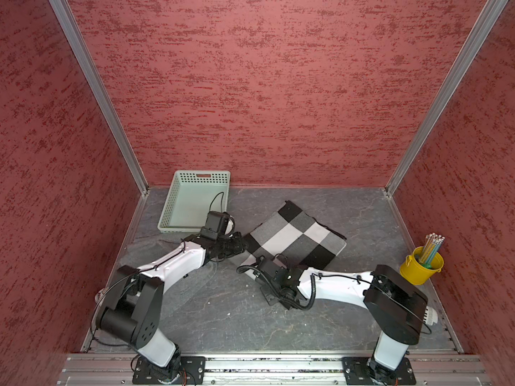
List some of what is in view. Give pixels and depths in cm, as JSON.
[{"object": "colored pencils bundle", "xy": [432, 242], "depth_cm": 84.8}, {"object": "aluminium base rail", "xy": [75, 371], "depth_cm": 76.8}]
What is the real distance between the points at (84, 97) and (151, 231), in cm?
52.6
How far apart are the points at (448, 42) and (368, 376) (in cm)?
103.5
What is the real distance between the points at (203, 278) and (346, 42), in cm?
89.3
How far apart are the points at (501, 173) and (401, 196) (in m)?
0.503
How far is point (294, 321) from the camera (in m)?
0.851
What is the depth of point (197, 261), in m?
0.628
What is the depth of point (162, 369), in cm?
63.4
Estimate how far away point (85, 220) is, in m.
0.848
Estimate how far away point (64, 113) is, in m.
0.752
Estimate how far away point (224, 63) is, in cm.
82.9
